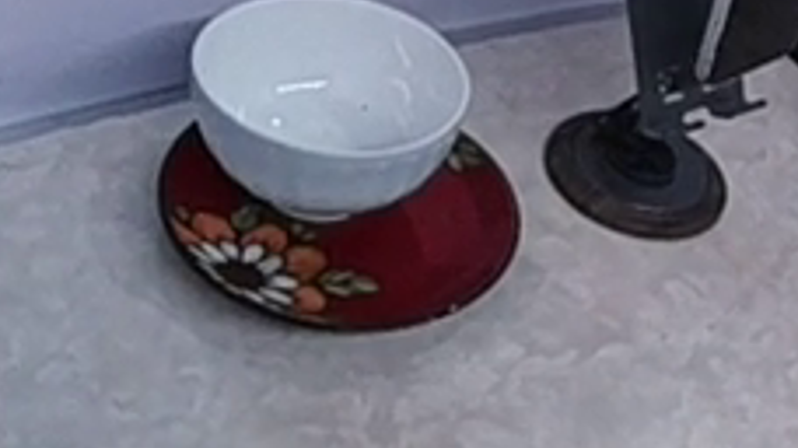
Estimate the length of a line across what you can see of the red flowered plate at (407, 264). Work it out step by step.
Actual size ≈ 15.3 cm
Edge pixels: (165, 226), (518, 235)
Size in pixels = √((518 − 165)² + (235 − 226)²) = 353 px
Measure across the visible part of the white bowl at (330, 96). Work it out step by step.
Actual size ≈ 11.4 cm
Edge pixels: (197, 106), (467, 106)
Size in pixels = 467 − 197 = 270 px
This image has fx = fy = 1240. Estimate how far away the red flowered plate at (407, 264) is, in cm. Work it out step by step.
Distance from the camera = focal length × actual size / size in pixels = 1240 × 15.3 / 353 = 53.7 cm
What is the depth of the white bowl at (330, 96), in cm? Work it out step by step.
Distance from the camera = focal length × actual size / size in pixels = 1240 × 11.4 / 270 = 52.4 cm
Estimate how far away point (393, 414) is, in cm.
48.6
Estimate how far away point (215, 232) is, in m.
0.528
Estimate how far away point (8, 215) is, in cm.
53.6
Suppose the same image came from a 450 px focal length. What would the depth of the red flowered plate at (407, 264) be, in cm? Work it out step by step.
Distance from the camera = focal length × actual size / size in pixels = 450 × 15.3 / 353 = 19.5 cm
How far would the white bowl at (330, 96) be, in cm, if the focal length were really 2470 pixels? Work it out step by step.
Distance from the camera = focal length × actual size / size in pixels = 2470 × 11.4 / 270 = 104.3 cm
